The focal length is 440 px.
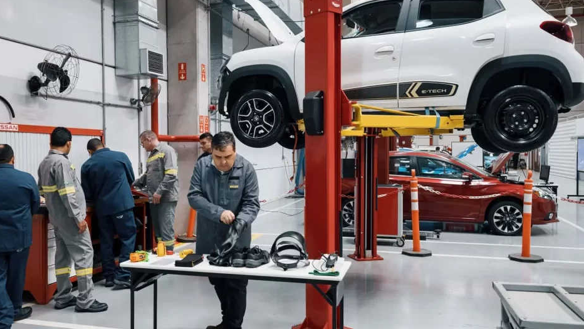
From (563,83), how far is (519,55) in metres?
0.47

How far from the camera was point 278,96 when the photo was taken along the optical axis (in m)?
4.86

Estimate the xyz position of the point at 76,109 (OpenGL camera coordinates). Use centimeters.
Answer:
(-279, 71, -569)

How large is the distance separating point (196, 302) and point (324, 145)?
2060 millimetres

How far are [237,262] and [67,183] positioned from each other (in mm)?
2029

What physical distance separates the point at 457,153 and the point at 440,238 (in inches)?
419

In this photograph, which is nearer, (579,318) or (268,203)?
(579,318)

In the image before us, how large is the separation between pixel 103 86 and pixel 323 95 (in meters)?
4.08

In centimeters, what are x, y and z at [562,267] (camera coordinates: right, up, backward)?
(330, -126, -543)

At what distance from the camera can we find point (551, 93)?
421cm

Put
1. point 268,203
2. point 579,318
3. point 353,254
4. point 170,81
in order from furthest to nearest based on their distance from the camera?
point 268,203 > point 170,81 > point 353,254 > point 579,318

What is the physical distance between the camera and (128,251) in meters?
4.81

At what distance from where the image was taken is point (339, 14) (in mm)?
3427

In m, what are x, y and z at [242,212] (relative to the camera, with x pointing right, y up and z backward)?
(-0.36, -0.35, -3.20)

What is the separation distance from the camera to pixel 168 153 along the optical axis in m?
5.16

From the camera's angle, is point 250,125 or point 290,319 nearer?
point 290,319

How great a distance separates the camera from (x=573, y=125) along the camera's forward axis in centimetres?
1894

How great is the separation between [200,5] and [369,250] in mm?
4929

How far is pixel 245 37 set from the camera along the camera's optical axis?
11124 mm

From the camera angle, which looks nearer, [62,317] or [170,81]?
[62,317]

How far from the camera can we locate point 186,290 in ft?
15.1

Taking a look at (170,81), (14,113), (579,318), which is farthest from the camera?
(170,81)

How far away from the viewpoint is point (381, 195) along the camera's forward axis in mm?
6332
